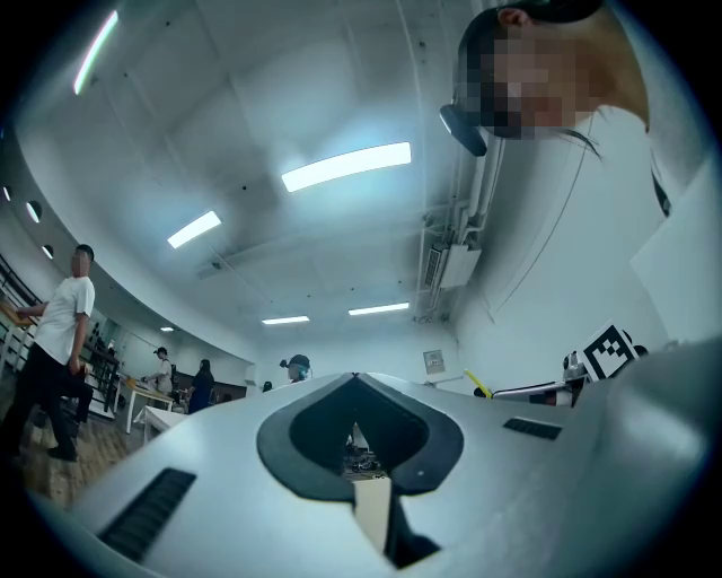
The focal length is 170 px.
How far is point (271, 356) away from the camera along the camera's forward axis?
477.6cm

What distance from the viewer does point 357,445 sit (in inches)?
124.55

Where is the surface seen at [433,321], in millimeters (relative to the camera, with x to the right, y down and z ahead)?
(2051, 909, 4397)

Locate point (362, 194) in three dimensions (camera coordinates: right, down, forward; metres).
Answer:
(0.052, -1.363, 2.287)

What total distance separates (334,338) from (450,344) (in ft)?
10.419

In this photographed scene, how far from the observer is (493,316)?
7.748 ft

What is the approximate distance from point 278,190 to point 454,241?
104.75 inches

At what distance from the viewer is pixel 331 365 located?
4.367m

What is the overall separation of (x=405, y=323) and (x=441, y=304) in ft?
3.666

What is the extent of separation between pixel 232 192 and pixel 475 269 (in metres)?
4.325

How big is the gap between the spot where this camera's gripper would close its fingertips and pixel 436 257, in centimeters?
259.2

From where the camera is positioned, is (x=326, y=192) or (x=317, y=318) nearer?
(x=326, y=192)

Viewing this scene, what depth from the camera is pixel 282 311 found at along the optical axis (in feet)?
14.295

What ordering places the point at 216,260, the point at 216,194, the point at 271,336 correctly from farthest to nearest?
1. the point at 271,336
2. the point at 216,260
3. the point at 216,194

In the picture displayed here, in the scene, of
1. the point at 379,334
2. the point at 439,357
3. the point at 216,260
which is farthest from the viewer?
the point at 379,334

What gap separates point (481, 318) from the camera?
108.52 inches

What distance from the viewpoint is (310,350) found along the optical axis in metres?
4.682

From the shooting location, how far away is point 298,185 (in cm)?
141.6

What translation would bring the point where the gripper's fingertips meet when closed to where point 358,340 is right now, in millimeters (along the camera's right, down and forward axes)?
(-35, 1392, 4457)

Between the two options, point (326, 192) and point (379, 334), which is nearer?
point (326, 192)

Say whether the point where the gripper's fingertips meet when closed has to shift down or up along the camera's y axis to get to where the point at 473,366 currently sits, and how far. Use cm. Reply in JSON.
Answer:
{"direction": "down", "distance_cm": 164.0}

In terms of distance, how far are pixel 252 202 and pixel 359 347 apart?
4060mm

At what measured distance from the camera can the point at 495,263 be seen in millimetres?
2181

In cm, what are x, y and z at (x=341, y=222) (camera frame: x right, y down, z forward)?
(-27.8, -101.8, 253.6)

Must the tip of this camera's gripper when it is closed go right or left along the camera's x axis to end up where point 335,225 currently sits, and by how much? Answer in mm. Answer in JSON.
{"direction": "left", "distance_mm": 377}

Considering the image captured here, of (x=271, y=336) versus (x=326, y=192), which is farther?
(x=271, y=336)

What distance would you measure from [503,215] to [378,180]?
179.8 centimetres
